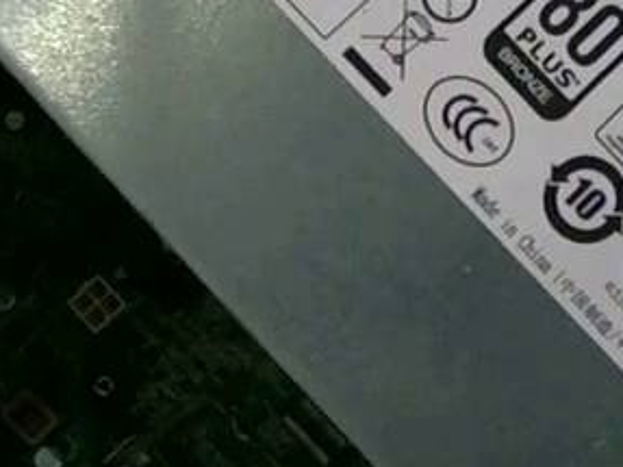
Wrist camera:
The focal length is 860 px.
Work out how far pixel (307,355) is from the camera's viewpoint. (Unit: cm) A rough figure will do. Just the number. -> 7
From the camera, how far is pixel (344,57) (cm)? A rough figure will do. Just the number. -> 7
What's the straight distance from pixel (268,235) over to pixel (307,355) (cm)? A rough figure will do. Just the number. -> 1
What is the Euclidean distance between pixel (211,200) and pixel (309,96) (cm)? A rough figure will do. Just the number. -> 1
